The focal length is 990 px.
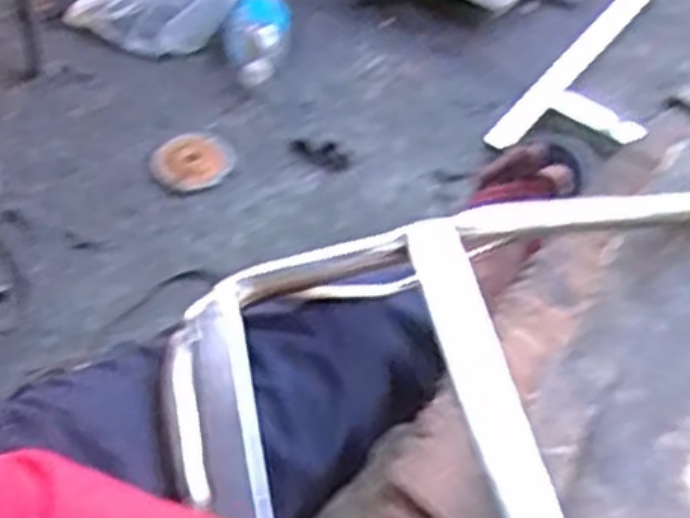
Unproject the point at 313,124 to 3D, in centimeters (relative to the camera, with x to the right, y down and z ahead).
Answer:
(-4.2, -17.6, 129.8)

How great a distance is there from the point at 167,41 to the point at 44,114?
0.678 ft

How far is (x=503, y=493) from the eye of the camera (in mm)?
514

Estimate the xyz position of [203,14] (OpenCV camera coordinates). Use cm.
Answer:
(-19.7, -34.2, 135.1)

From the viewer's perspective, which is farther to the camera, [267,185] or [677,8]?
[677,8]

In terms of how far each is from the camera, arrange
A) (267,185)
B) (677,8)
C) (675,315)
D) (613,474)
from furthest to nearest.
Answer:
(677,8), (267,185), (675,315), (613,474)

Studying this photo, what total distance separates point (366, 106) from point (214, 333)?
0.823 metres

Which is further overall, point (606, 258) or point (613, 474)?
point (606, 258)

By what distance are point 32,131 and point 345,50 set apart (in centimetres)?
44.7

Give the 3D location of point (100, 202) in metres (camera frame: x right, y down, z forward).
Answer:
(-0.301, -0.070, 1.193)

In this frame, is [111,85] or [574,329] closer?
[574,329]

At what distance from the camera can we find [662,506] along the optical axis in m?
0.590

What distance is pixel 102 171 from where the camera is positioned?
47.99 inches

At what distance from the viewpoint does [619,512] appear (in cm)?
58.4

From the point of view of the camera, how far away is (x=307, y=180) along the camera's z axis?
4.032 ft

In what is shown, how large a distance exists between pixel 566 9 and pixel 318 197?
17.38 inches

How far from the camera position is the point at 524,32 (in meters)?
1.334

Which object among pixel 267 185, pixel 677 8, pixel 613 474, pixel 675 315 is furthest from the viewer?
pixel 677 8

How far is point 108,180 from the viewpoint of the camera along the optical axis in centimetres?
120.9

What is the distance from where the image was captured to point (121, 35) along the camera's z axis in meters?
1.369

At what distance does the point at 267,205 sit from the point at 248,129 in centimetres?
15.2

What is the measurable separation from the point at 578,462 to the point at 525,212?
5.79 inches

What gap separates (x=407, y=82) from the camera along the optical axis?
133.9cm
